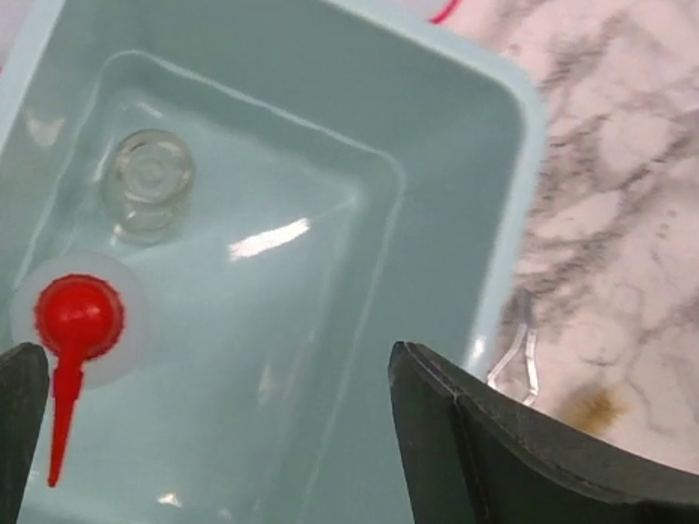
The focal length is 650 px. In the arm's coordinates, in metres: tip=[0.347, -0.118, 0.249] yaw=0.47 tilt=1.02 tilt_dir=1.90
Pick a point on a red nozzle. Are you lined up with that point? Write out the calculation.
Red nozzle: at (77, 304)
Going straight down, the gripper lands at: (149, 362)
Error right in the picture ≈ -0.036 m
Error up in the picture ≈ 0.019 m
Picture right, in the arm's axes = (cos(yaw), sin(yaw)) = (cos(0.47), sin(0.47)) = (0.892, 0.453)
Picture up, in the arm's axes = (-sin(yaw), cos(yaw)) = (-0.453, 0.892)
Move = error right × picture right + error up × picture up = -0.036 × (0.892, 0.453) + 0.019 × (-0.453, 0.892) = (-0.041, 0.001) m
Goal = tip + move = (0.347, -0.118) + (-0.041, 0.001) = (0.306, -0.117) m
Length of the move = √((-0.041)² + 0.001²) = 0.041 m
Lined up (within 0.02 m)? 0.041 ≥ 0.02, so no
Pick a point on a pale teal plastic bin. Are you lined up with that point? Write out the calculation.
Pale teal plastic bin: at (222, 518)
Going straight down, the gripper lands at: (149, 362)
Error right in the picture ≈ 0.043 m
Error up in the picture ≈ -0.090 m
Picture right, in the arm's axes = (cos(yaw), sin(yaw)) = (cos(0.47), sin(0.47)) = (0.892, 0.453)
Picture up, in the arm's axes = (-sin(yaw), cos(yaw)) = (-0.453, 0.892)
Move = error right × picture right + error up × picture up = 0.043 × (0.892, 0.453) + (-0.090) × (-0.453, 0.892) = (0.079, -0.061) m
Goal = tip + move = (0.347, -0.118) + (0.079, -0.061) = (0.426, -0.179) m
Length of the move = √(0.079² + (-0.061)²) = 0.100 m
Lined up (within 0.02 m)? 0.100 ≥ 0.02, so no
